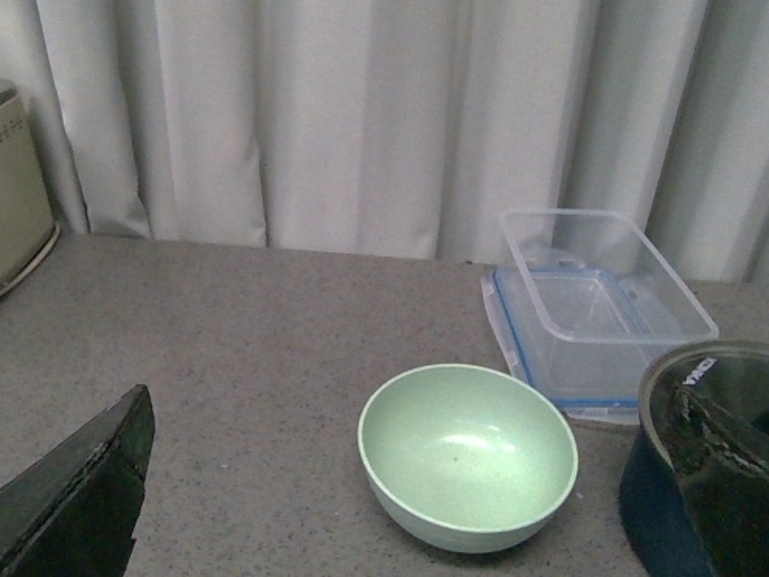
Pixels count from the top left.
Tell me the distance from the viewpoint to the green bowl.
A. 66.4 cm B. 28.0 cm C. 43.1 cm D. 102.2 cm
C. 43.1 cm
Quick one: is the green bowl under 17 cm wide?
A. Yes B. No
A. Yes
